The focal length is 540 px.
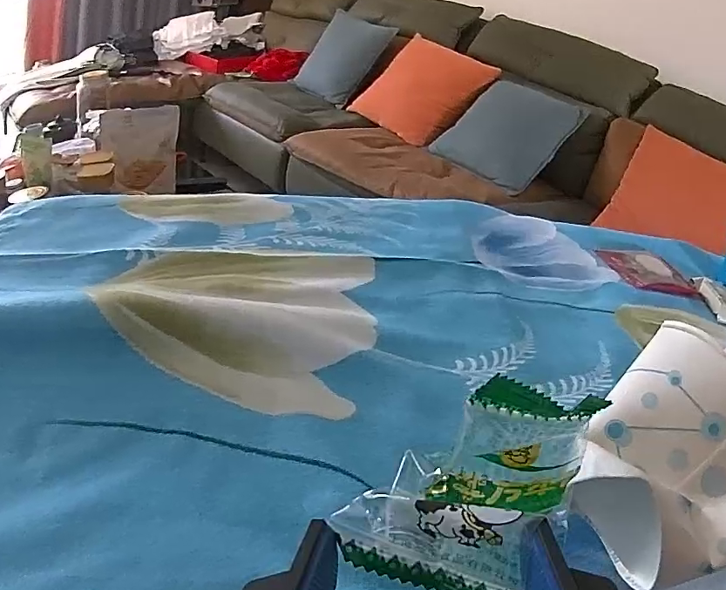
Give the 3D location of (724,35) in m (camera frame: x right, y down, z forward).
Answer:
(0.913, -0.755, 1.072)

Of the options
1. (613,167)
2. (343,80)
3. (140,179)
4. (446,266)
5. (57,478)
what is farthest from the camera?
(343,80)

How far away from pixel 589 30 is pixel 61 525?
5.577ft

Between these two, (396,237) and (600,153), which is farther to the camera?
(600,153)

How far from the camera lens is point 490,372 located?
8.57 inches

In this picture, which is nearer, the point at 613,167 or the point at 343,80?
the point at 613,167

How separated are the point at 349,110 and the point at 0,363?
164.7cm

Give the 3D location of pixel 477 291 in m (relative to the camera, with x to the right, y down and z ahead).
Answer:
(0.058, -0.002, 0.269)

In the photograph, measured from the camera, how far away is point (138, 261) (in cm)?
24.2

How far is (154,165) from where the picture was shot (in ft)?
2.899

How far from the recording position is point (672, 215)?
40.04 inches

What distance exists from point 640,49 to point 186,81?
59.21 inches

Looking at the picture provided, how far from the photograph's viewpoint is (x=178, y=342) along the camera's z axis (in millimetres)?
195

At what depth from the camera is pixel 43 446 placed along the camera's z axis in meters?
0.147

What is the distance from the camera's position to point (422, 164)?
1.364 meters

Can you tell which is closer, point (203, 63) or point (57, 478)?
point (57, 478)

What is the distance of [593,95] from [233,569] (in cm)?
145.8

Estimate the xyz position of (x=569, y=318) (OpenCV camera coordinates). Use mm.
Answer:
(106, 10, 262)

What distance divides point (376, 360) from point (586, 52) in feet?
4.745

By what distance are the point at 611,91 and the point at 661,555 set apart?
141.0 centimetres

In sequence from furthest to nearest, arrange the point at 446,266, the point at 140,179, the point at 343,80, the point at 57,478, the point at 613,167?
the point at 343,80
the point at 613,167
the point at 140,179
the point at 446,266
the point at 57,478

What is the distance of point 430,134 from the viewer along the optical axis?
1.507 m

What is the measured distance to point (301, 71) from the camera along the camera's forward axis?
1.858m
